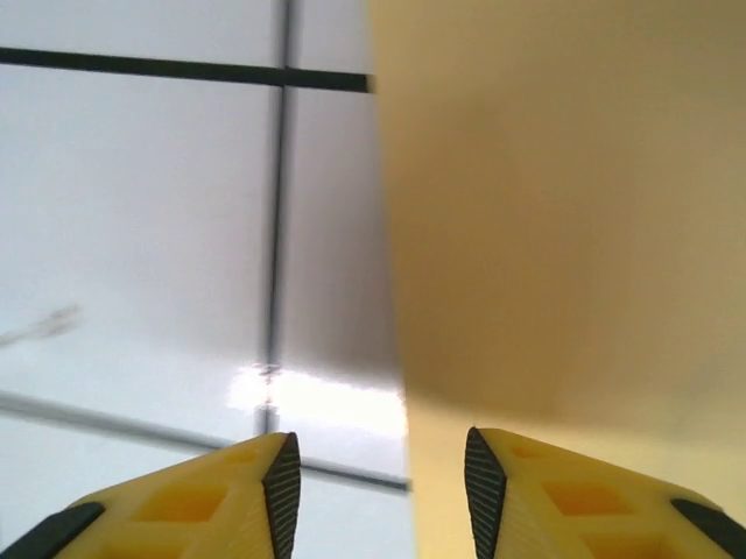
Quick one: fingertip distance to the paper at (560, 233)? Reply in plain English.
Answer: Straight-line range from the fingertips to the paper at (560, 233): 2.4 in.
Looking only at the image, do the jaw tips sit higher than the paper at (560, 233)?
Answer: No.
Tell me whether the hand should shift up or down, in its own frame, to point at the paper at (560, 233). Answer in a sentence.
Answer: In the gripper's own frame, the vertical direction toward the paper at (560, 233) is up.
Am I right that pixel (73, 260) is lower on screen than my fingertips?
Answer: No.
